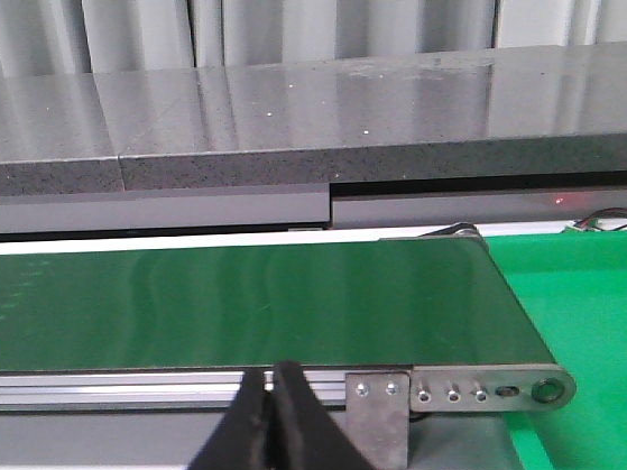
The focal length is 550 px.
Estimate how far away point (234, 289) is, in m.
0.375
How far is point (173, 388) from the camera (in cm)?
30.7
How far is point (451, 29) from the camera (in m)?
1.093
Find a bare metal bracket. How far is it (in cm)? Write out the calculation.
Position in the image: (376, 395)
Opposite edges: (347, 420), (408, 420)
Apparent span = 408 - 347 = 61 px
True span ≈ 3.3 cm
Depth = focal length × true span / apparent span = 550 × 3.3 / 61 = 29.8 cm
